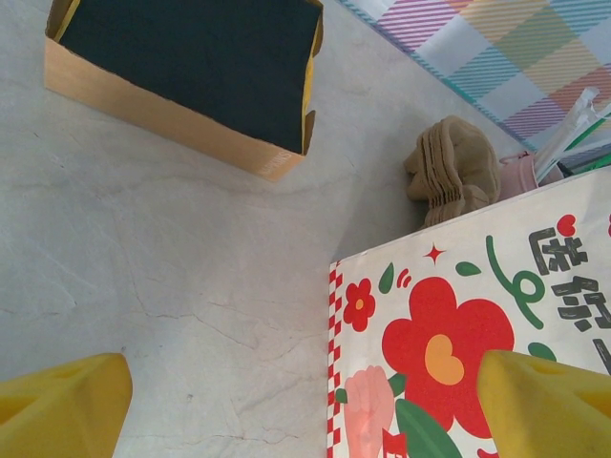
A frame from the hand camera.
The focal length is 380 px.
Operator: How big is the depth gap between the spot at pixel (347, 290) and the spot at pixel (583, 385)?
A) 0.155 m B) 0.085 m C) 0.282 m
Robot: C
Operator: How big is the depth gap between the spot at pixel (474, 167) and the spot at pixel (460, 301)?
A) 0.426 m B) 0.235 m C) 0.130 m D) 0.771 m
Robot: B
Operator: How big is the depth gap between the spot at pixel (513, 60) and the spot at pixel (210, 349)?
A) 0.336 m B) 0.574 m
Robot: A
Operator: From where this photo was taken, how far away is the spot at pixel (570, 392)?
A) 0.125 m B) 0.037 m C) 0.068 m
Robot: C
